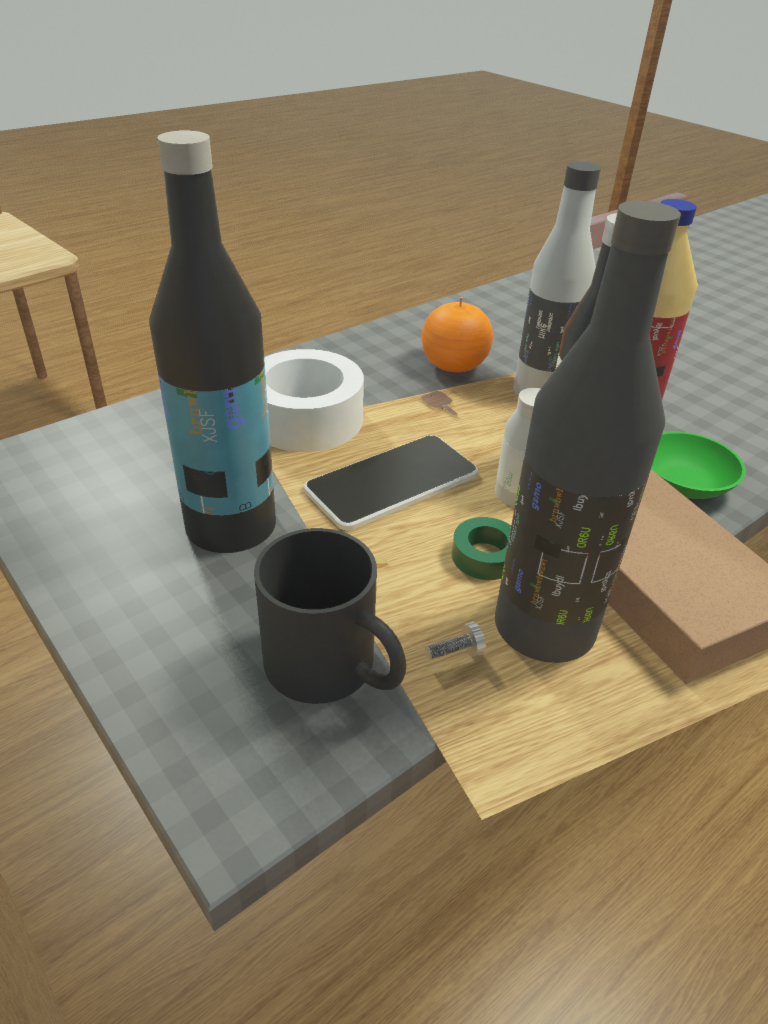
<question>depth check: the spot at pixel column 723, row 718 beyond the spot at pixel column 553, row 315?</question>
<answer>yes</answer>
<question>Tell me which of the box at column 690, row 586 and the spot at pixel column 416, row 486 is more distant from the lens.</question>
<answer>the spot at pixel column 416, row 486</answer>
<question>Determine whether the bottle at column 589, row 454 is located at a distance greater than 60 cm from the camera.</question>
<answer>no</answer>
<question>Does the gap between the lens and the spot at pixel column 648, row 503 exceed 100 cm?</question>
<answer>no</answer>
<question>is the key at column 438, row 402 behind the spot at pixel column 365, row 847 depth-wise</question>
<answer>no</answer>
